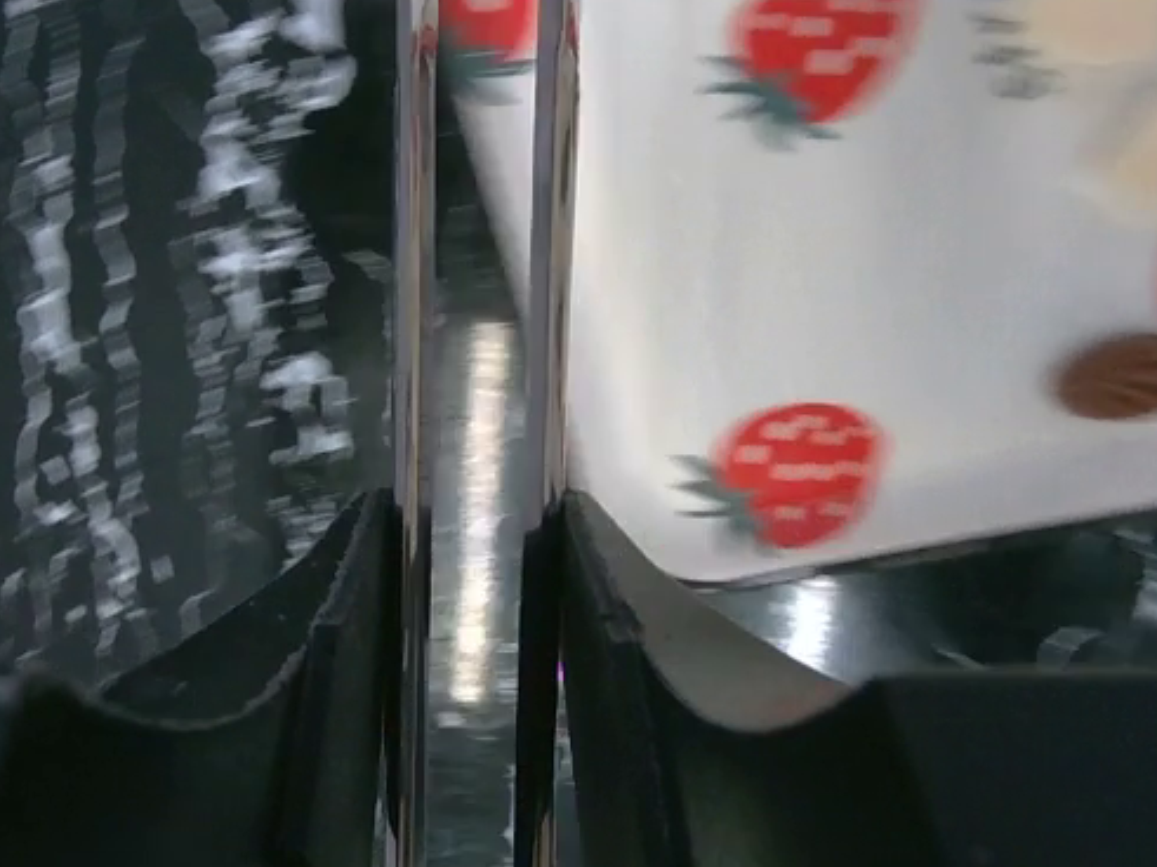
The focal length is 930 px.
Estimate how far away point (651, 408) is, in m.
0.309
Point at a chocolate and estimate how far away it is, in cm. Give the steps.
Pixel: (1139, 373)
Edges: (1126, 335), (1126, 418)
Apparent span = 418 - 335 = 83 px
Physical span ~ 2.3 cm
Distance from the camera = focal length * physical span / apparent span = 930 * 2.3 / 83 = 25.8 cm
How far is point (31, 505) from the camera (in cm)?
42.5
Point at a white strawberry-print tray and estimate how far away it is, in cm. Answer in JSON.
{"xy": [908, 55], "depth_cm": 26.7}
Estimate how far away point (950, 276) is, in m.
0.272
